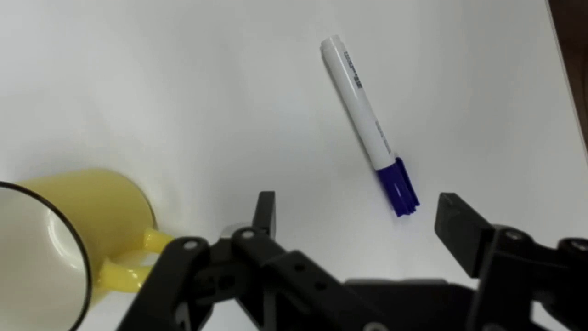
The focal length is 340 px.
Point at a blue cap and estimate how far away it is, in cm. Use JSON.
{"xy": [392, 175], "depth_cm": 23.5}
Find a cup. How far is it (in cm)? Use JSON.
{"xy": [78, 219], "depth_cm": 17.6}
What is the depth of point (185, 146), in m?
0.25
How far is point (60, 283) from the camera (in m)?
0.24
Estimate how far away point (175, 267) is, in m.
0.10
